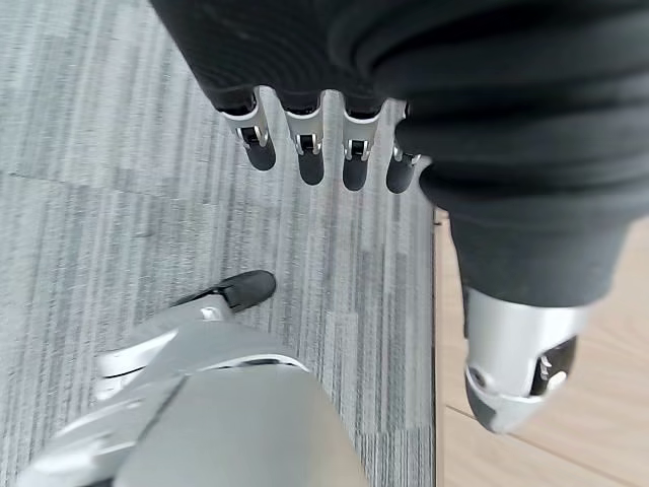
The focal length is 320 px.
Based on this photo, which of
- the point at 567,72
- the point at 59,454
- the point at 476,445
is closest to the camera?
the point at 567,72

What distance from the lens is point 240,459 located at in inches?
4.73

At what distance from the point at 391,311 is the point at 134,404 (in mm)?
598

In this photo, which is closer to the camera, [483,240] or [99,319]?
[483,240]

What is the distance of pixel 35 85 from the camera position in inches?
20.07

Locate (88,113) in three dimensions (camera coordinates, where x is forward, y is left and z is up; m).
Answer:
(0.532, 0.405, 0.247)

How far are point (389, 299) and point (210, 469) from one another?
61.5 centimetres

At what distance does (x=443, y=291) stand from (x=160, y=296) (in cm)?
57.6

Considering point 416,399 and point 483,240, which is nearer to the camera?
point 483,240

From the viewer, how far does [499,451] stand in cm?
56.1

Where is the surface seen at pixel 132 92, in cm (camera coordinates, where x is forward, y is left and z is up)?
(55.8, 34.8, 29.4)

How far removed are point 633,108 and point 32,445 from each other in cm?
70.5

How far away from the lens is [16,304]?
47.5cm

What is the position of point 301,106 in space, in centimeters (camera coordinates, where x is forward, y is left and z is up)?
(12.8, 1.2, 6.2)

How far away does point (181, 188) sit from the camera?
0.57 m

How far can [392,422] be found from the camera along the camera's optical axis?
0.68m

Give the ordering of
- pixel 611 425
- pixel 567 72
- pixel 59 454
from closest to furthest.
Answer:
pixel 567 72 → pixel 59 454 → pixel 611 425

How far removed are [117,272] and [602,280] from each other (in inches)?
24.21

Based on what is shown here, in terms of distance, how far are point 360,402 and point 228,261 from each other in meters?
0.39

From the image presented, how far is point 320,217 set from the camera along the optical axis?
663 mm

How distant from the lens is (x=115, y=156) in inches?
21.22

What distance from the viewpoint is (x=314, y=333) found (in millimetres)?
635

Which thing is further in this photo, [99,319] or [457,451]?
[457,451]
